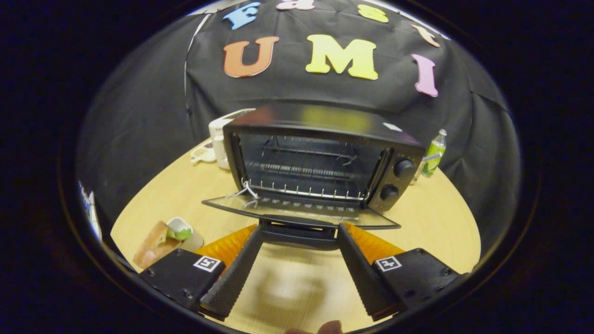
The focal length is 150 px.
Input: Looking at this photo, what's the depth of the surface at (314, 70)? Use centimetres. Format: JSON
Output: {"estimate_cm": 51.2}
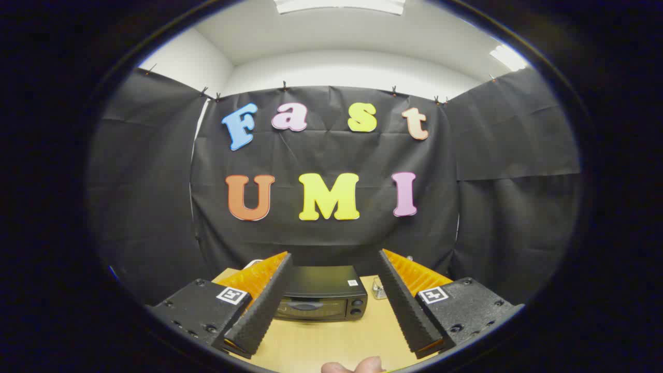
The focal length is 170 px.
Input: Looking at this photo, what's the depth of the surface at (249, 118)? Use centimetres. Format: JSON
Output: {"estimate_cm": 85.1}
